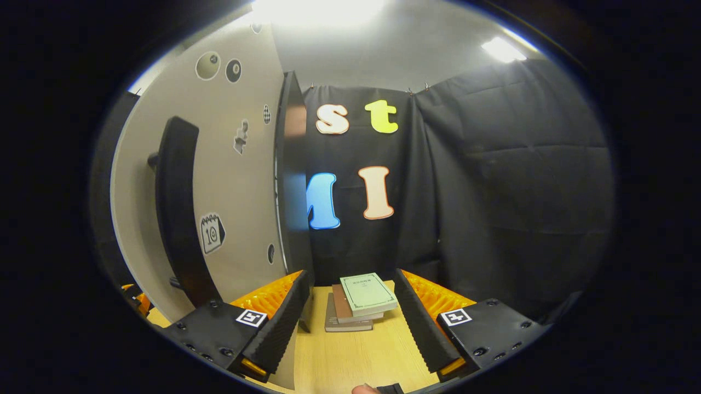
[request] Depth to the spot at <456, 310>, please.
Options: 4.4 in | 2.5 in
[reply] 2.5 in
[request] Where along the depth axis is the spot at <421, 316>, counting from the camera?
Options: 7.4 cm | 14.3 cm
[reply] 7.4 cm
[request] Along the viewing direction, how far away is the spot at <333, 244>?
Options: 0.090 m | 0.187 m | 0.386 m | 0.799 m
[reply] 0.799 m
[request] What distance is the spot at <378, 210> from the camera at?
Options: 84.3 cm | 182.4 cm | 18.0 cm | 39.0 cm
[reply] 84.3 cm
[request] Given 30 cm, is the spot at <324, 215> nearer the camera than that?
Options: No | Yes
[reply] No
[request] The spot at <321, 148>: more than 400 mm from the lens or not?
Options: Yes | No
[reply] Yes
